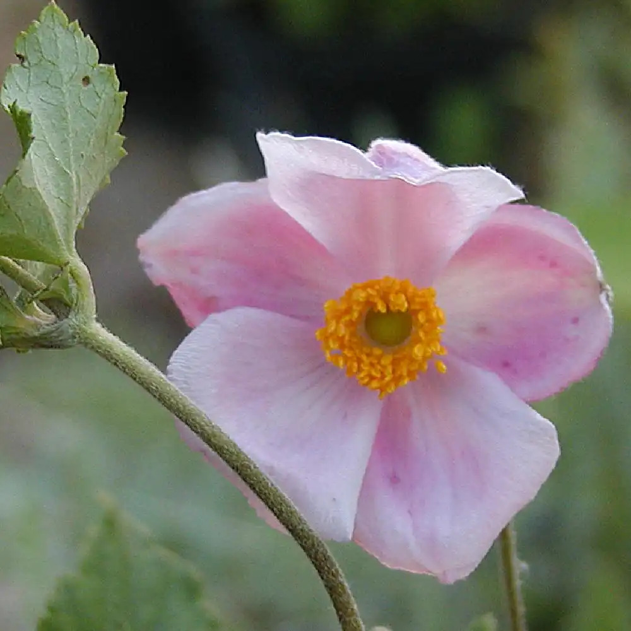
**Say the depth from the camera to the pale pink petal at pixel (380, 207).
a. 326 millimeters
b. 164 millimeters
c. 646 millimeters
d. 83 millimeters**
b.

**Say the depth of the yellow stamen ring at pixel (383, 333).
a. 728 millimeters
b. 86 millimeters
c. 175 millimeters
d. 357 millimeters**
c.

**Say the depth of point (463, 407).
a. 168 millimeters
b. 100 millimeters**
a.

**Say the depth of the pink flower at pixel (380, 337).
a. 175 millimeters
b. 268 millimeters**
a.

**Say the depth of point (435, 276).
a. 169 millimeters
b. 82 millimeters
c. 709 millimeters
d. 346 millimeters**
a.

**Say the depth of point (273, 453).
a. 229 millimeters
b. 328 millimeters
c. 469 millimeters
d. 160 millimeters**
d.

